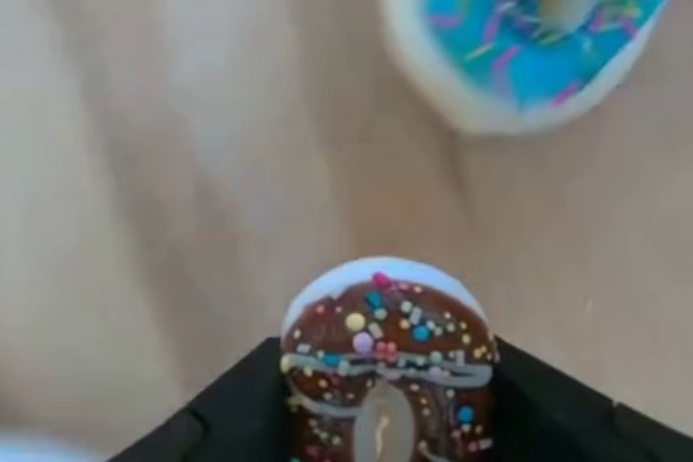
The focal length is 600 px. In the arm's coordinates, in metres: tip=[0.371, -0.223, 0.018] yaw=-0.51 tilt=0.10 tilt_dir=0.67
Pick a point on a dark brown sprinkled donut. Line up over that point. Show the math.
Dark brown sprinkled donut: pixel (382, 404)
Going straight down, the gripper lands at: (373, 347)
Offset right in the image ≈ -0.002 m
Offset up in the image ≈ 0.003 m
Image right, in the arm's axes = (cos(yaw), sin(yaw)) = (cos(-0.51), sin(-0.51)) = (0.873, -0.488)
Image up, in the arm's axes = (-sin(yaw), cos(yaw)) = (0.488, 0.873)
Move = offset right · image right + offset up · image up = -0.002 · (0.873, -0.488) + 0.003 · (0.488, 0.873) = (0.000, 0.004) m
Goal = tip + move = (0.371, -0.223) + (0.000, 0.004) = (0.371, -0.219) m
Length of the move = √(0.000² + 0.004²) = 0.004 m
Lined up before moving (within 0.02 m)? 0.004 < 0.02, so yes
